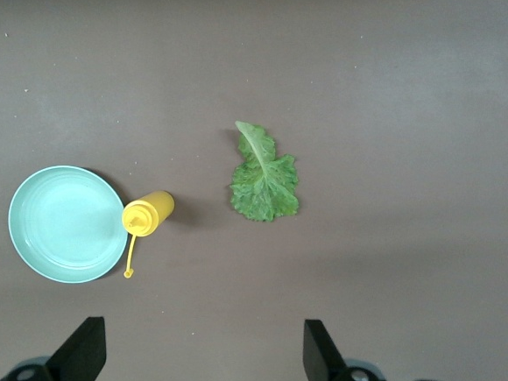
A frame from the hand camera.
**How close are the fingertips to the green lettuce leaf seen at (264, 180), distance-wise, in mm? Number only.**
398

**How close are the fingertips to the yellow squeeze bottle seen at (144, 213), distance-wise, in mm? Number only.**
279

